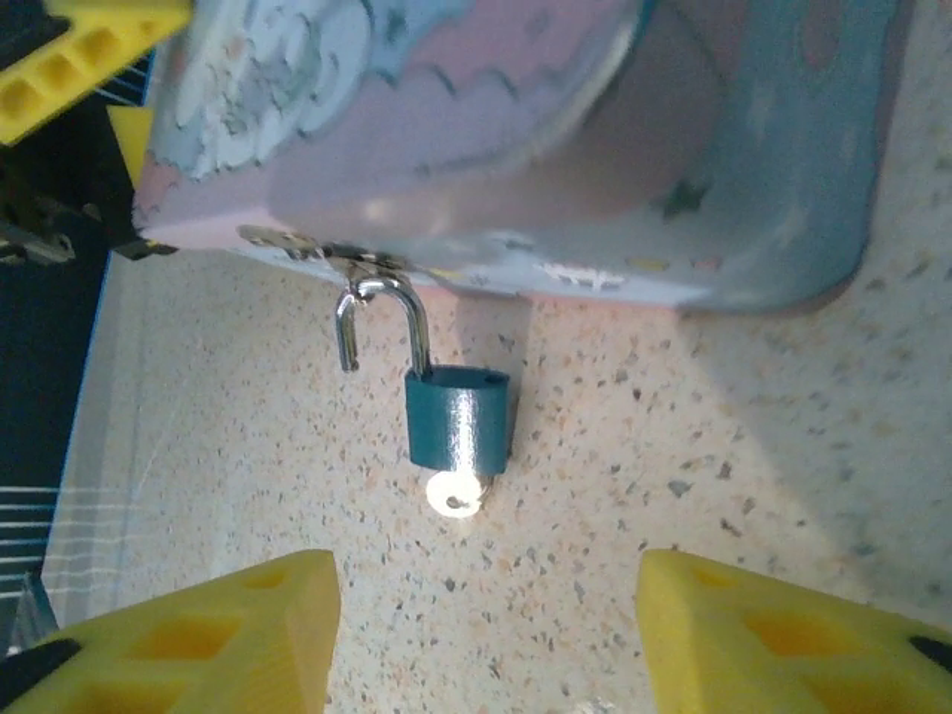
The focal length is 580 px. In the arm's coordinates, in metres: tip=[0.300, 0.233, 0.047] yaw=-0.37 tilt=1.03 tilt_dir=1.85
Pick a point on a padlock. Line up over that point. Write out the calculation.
Padlock: pixel (458, 421)
Spot straight below the gripper: (622, 569)
Offset right in the image: about -0.028 m
Offset up in the image: about 0.032 m
Image right, in the arm's axes = (cos(yaw), sin(yaw)) = (cos(-0.37), sin(-0.37)) = (0.932, -0.362)
Image up, in the arm's axes = (-sin(yaw), cos(yaw)) = (0.362, 0.932)
Move = offset right * image right + offset up * image up = -0.028 * (0.932, -0.362) + 0.032 * (0.362, 0.932) = (-0.015, 0.040) m
New position = tip + move = (0.300, 0.233) + (-0.015, 0.040) = (0.285, 0.273) m
Length of the move = sqrt((-0.015)^2 + 0.040^2) = 0.043 m
Already lined up (within 0.02 m)? 0.043 >= 0.02, so no
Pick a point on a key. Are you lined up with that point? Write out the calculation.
Key: pixel (454, 493)
Spot straight below the gripper: (622, 569)
Offset right in the image: about -0.047 m
Offset up in the image: about 0.018 m
Image right, in the arm's axes = (cos(yaw), sin(yaw)) = (cos(-0.37), sin(-0.37)) = (0.932, -0.362)
Image up, in the arm's axes = (-sin(yaw), cos(yaw)) = (0.362, 0.932)
Move = offset right * image right + offset up * image up = -0.047 * (0.932, -0.362) + 0.018 * (0.362, 0.932) = (-0.037, 0.034) m
New position = tip + move = (0.300, 0.233) + (-0.037, 0.034) = (0.263, 0.267) m
Length of the move = sqrt((-0.037)^2 + 0.034^2) = 0.050 m
Lined up (within 0.02 m)? 0.050 >= 0.02, so no
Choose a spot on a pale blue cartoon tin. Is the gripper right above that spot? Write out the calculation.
Pale blue cartoon tin: pixel (521, 134)
Spot straight below the gripper: (622, 569)
Offset right in the image: about 0.039 m (measured parallel to the ground, though from here the point appears left of the landing spot)
Offset up in the image: about 0.044 m
Image right, in the arm's axes = (cos(yaw), sin(yaw)) = (cos(-0.37), sin(-0.37)) = (0.932, -0.362)
Image up, in the arm's axes = (-sin(yaw), cos(yaw)) = (0.362, 0.932)
Move = offset right * image right + offset up * image up = 0.039 * (0.932, -0.362) + 0.044 * (0.362, 0.932) = (0.052, 0.027) m
New position = tip + move = (0.300, 0.233) + (0.052, 0.027) = (0.352, 0.260) m
Length of the move = sqrt(0.052^2 + 0.027^2) = 0.059 m
Lined up (within 0.02 m)? 0.059 >= 0.02, so no
